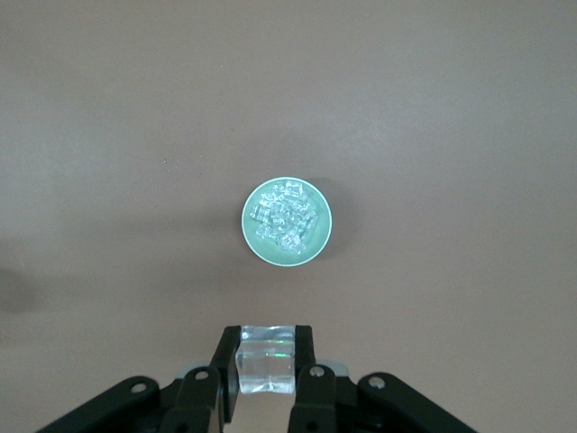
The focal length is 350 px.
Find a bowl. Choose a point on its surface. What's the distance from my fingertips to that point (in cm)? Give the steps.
Where the fingertips would meet: pixel (267, 345), depth ≈ 16.4 cm
Bowl: pixel (265, 248), depth ≈ 54.6 cm
Forward = object depth - fingertip depth = 54.6 - 16.4 = 38.2 cm
Right of the fingertips ≈ -2.8 cm
Down from the fingertips ≈ -1.2 cm
Distance = √(forward² + right² + down²) = √(38.2² + (-2.8)² + (-1.2)²) = 38.3 cm
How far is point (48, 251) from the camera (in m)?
0.611
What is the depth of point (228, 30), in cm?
53.4
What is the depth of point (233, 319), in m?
0.605
